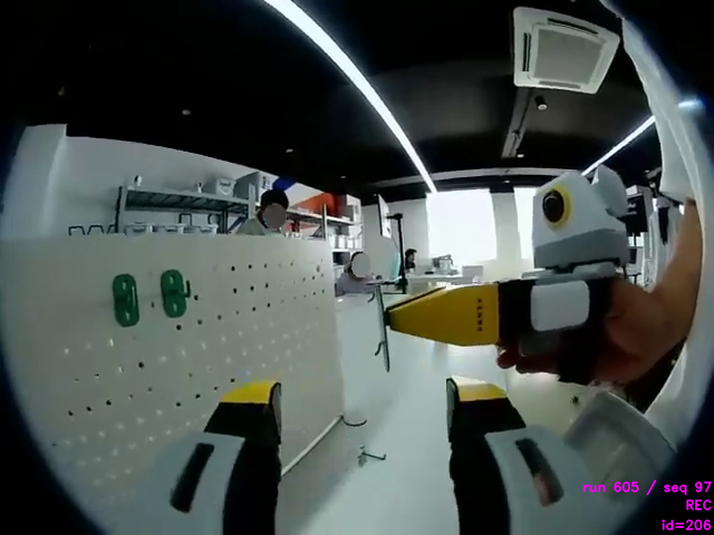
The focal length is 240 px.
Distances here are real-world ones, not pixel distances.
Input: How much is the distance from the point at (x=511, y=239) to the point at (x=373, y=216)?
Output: 3.25 metres
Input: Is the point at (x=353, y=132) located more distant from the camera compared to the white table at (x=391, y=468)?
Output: yes
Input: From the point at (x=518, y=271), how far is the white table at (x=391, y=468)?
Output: 5.42 metres
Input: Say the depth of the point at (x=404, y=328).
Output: 0.10 metres
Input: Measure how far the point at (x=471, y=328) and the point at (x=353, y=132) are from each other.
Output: 3.45 metres
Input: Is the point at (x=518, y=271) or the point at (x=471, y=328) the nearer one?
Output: the point at (x=471, y=328)
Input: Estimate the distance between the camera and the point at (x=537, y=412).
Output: 0.33 metres
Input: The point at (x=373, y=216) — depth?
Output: 5.34 metres
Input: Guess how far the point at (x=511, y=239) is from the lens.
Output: 4.47 metres
